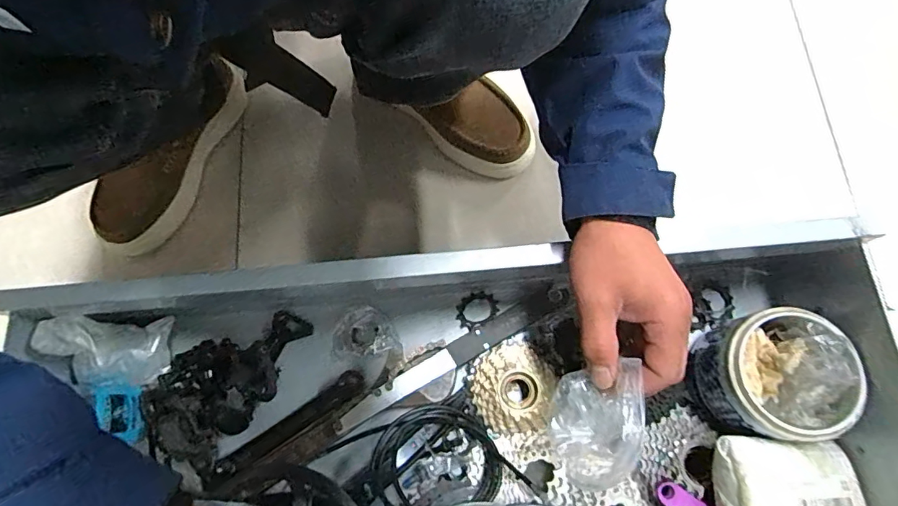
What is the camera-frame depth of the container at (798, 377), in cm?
46.2
